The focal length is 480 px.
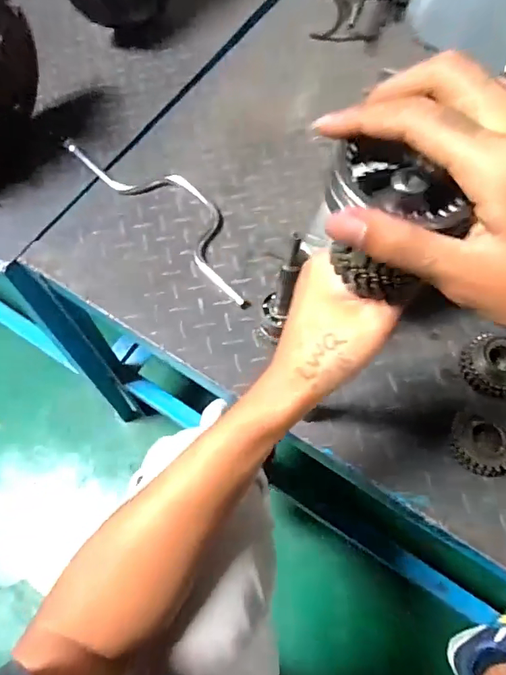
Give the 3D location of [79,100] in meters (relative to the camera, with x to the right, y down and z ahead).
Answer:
(-0.280, -0.379, 0.754)

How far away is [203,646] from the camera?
1.274 feet

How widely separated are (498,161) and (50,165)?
0.66 meters

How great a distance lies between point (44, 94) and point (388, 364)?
676 millimetres

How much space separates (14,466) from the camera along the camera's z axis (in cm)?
117.8

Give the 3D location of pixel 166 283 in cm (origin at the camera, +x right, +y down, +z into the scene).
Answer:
(-11.2, -6.9, 60.4)

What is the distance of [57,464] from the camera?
119.3 centimetres

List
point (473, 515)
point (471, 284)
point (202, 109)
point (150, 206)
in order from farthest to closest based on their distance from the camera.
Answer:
point (202, 109) > point (150, 206) > point (473, 515) > point (471, 284)

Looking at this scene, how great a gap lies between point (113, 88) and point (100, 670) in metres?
0.79

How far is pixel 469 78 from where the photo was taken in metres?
0.21

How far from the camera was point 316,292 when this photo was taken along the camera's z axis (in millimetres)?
310

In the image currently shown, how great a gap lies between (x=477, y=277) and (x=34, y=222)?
60.5 centimetres

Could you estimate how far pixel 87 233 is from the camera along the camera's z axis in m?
0.64

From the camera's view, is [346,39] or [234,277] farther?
[346,39]

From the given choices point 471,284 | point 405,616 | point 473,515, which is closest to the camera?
point 471,284

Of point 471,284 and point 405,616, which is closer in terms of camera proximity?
point 471,284

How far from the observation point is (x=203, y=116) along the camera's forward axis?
0.72 meters

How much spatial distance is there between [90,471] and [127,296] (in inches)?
30.58

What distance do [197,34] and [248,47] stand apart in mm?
104

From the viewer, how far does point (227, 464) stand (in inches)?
12.81

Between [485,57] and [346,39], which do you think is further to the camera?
[346,39]

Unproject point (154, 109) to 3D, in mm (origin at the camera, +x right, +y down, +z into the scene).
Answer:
(-154, -354, 738)

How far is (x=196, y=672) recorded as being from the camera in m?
0.38
